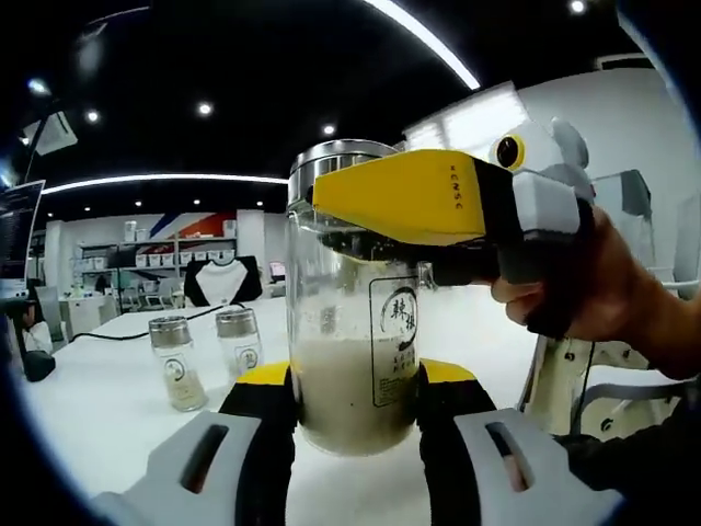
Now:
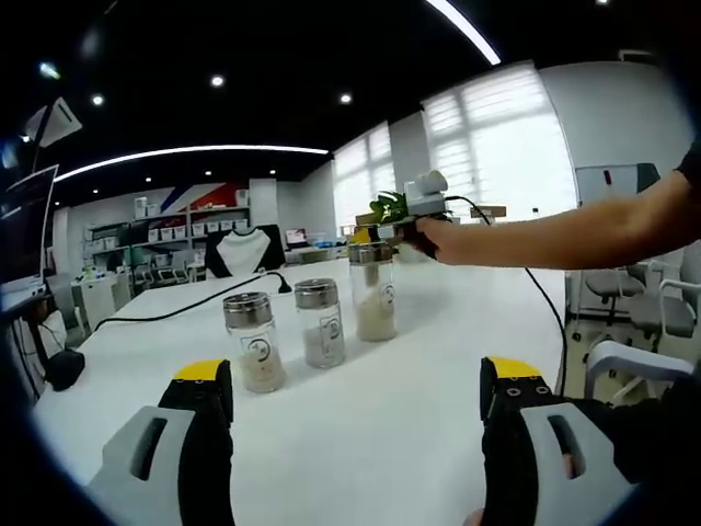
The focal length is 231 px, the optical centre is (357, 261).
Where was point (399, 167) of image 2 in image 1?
hidden
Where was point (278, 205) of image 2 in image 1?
[265, 237]
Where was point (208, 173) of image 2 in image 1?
[197, 202]
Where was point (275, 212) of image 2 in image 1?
[262, 244]
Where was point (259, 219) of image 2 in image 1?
[244, 251]
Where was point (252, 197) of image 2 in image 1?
[239, 228]
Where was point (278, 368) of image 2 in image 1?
[198, 389]
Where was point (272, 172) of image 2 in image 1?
[259, 204]
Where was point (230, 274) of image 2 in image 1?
[208, 303]
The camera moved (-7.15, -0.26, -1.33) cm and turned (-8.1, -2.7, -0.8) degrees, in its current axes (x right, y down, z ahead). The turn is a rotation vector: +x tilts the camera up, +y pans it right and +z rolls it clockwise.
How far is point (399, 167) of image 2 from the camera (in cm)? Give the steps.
In image 1: hidden, so can't triangulate
Depth ≈ 297.5 cm
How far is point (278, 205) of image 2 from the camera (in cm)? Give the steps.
In image 1: (265, 237)
Lens distortion: small
Without the rotation = (265, 237) rotated by (8.1, 2.7, 0.8) degrees = (276, 203)
Parallax in x = 276 - 278 = -2 px, too small to triangulate
Depth ≈ 519.1 cm
